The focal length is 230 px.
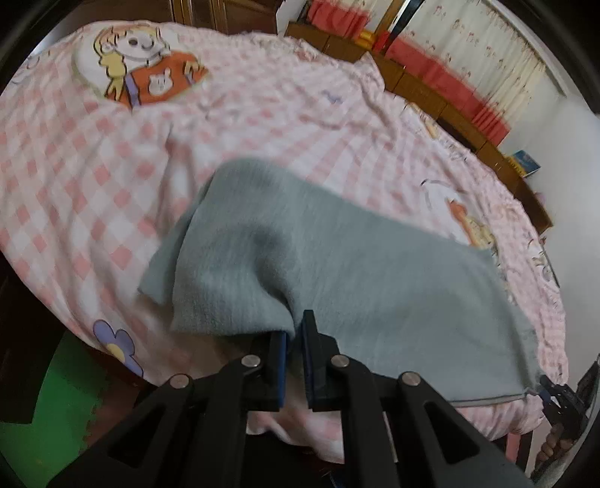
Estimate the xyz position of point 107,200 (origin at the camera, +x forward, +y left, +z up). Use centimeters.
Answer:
(14.6, 15.7, 4.8)

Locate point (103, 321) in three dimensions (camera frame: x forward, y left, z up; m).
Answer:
(0.129, 0.145, -0.050)

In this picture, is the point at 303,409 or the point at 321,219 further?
the point at 321,219

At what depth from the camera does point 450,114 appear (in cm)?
155.2

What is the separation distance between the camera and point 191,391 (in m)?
0.061

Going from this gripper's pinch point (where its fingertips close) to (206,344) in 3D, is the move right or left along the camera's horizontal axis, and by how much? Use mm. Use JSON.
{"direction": "left", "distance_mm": 55}

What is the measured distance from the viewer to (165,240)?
0.139 m

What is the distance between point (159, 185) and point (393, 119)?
53.3cm

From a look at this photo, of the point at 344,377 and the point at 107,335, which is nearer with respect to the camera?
the point at 344,377

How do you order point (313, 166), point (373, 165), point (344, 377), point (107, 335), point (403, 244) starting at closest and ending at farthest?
point (344, 377) < point (107, 335) < point (403, 244) < point (313, 166) < point (373, 165)

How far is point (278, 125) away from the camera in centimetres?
27.7

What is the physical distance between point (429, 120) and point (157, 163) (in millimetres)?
1401

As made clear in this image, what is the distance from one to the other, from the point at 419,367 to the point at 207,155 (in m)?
0.259

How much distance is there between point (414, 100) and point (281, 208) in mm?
2397

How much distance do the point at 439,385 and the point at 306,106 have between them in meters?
0.459

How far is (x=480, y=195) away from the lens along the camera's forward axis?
0.499 meters

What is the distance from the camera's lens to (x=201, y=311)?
0.364 ft

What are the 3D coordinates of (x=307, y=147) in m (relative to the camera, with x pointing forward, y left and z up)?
(0.263, -0.021, 0.135)

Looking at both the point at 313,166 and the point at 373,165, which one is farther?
the point at 373,165

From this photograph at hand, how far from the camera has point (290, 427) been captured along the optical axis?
0.140 metres

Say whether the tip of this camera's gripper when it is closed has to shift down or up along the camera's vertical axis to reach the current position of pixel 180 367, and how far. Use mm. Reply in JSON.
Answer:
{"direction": "down", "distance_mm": 41}

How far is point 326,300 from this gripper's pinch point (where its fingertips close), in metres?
0.037

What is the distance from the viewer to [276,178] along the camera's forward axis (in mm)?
157

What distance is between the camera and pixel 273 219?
0.438 feet

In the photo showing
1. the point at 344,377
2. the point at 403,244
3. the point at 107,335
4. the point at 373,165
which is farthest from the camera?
the point at 373,165

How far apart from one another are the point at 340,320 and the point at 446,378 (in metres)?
0.141

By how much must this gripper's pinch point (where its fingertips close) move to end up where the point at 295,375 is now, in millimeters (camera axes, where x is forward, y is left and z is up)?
(1, -3, -40)
